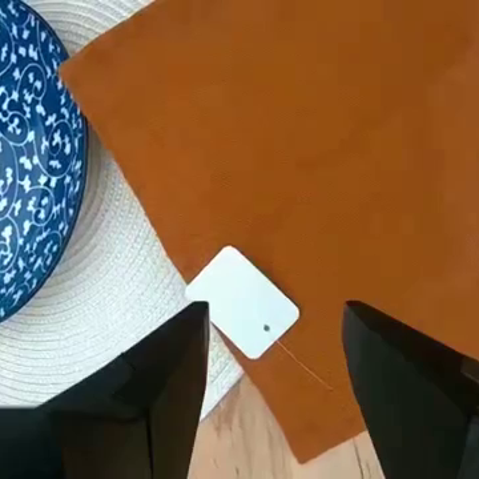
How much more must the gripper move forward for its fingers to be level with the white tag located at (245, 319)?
9 centimetres
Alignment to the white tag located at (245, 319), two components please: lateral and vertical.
left by 1 centimetre / down by 6 centimetres
